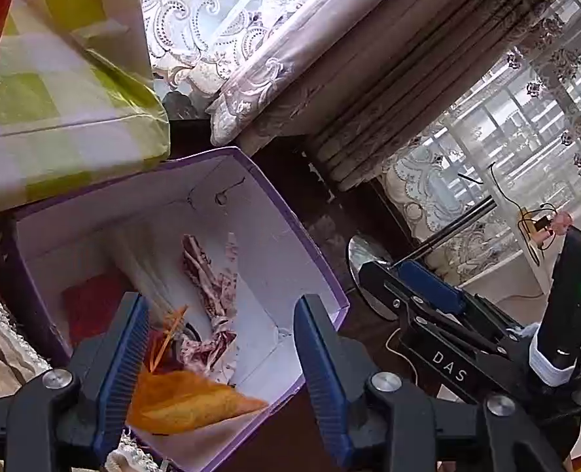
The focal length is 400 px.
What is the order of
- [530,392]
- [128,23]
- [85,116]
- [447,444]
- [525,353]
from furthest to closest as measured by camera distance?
1. [128,23]
2. [85,116]
3. [525,353]
4. [530,392]
5. [447,444]

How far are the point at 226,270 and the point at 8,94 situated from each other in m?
0.336

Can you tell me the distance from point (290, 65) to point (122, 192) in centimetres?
89.2

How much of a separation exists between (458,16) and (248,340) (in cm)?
153.1

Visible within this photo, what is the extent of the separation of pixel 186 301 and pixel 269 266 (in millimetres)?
119

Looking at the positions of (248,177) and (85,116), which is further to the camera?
(248,177)

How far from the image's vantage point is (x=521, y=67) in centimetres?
149.2

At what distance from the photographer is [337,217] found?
203.8 centimetres

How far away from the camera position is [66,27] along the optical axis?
12.18 inches

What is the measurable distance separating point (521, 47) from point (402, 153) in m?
0.765

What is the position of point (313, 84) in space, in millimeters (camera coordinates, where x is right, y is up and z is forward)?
(82, 460, 1179)

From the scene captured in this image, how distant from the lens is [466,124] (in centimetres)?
178.9

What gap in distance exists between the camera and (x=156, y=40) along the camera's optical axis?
903 mm

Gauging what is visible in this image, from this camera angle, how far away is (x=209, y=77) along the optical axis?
128.3 centimetres

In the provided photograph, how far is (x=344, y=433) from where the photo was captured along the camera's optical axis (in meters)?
0.075

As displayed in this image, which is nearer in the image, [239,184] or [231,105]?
[239,184]

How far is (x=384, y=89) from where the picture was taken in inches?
64.11

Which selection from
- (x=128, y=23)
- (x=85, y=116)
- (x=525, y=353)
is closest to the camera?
(x=525, y=353)

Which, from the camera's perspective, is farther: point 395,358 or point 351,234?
point 351,234

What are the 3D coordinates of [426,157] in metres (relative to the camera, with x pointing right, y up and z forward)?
(0.700, 0.379, 1.950)

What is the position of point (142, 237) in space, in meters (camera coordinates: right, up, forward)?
(-0.168, -0.004, 0.441)

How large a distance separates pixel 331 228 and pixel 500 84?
1094mm

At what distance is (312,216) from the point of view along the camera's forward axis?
1.862 m
